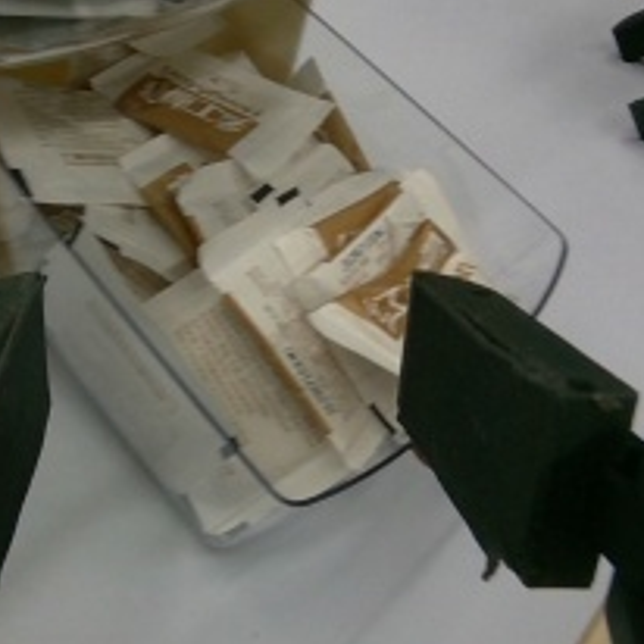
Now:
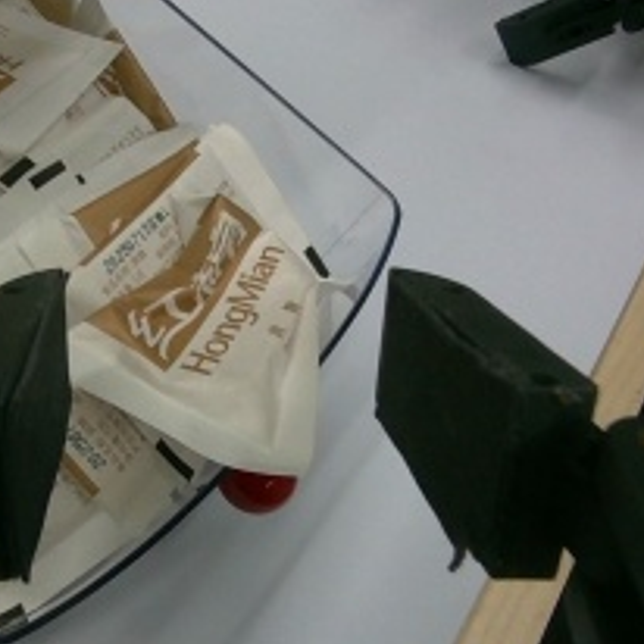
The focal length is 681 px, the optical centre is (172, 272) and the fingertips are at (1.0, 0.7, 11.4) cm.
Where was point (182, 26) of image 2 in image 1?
[387, 89]
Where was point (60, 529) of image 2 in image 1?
[289, 465]
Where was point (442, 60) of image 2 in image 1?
[576, 134]
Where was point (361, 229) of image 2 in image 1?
[528, 261]
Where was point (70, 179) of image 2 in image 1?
[302, 202]
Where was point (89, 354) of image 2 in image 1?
[339, 325]
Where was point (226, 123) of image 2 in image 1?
[422, 168]
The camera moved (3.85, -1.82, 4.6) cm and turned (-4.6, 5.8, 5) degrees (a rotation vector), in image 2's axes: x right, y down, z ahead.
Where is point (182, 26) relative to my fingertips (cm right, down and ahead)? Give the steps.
Same point in image 1: (387, 89)
Lens distortion: small
With the camera's turn undone = (387, 89) rotated by (4.6, -5.8, -5) degrees = (299, 19)
Shift in x = 299 - 182 = 117 px
Pixels from centre = 299 - 172 = 127 px
Depth = (focal length * move right - pixels from centre * move ahead) / shift = (681 * 3.85 - 127 * 4.6) / 117 = (2621.85 - 584.2) / 117 = 2037.65 / 117 = 17.4 cm
Right of the camera = (x - centre x) * depth / focal length = (182 - 172) * 17.4 / 681 = 0.3 cm
Down from the camera = (y - centre y) * depth / focal length = (26 - 272) * 17.4 / 681 = -6.3 cm
From the fingertips = (right, down, depth) - fingertips = (0.3, -6.3, 17.4) - (1.0, 0.7, 11.4) = (-0.7, -7.0, 6.0) cm
Between the fingers? no
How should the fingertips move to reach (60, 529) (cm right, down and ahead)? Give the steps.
Same point in image 1: (289, 465)
Lens distortion: small
With the camera's turn undone = (289, 465) rotated by (4.6, -5.8, -5) degrees = (231, 397)
Shift in x = 231 - 60 = 171 px
Pixels from centre = 231 - 172 = 59 px
Depth = (focal length * move right - pixels from centre * move ahead) / shift = (681 * 3.85 - 59 * 4.6) / 171 = (2621.85 - 271.4) / 171 = 2350.45 / 171 = 13.7 cm
Right of the camera = (x - centre x) * depth / focal length = (60 - 172) * 13.7 / 681 = -2.3 cm
Down from the camera = (y - centre y) * depth / focal length = (529 - 272) * 13.7 / 681 = 5.2 cm
From the fingertips = (right, down, depth) - fingertips = (-2.3, 5.2, 13.7) - (1.0, 0.7, 11.4) = (-3.3, 4.5, 2.3) cm
Between the fingers? no
